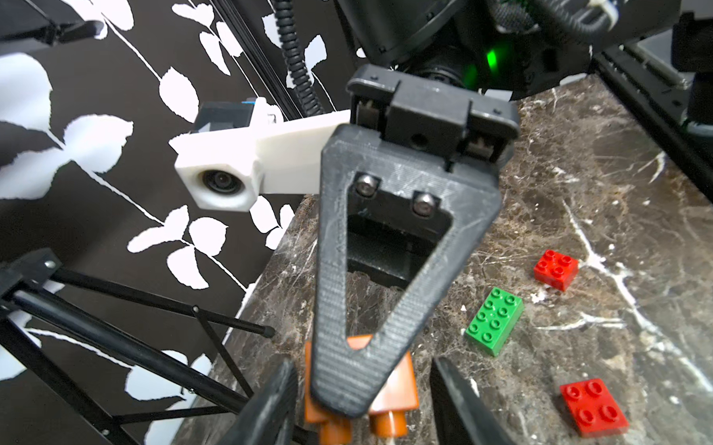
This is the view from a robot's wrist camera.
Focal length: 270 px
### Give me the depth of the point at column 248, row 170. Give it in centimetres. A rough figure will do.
Roughly 13cm.

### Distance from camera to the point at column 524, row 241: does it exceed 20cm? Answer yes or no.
Yes.

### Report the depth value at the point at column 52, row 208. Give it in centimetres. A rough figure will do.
Roughly 38cm.

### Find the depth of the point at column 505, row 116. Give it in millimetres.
Roughly 89mm.

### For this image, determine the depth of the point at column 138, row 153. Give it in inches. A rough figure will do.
Roughly 19in.

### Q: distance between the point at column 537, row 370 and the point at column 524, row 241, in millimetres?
Roughly 156mm.

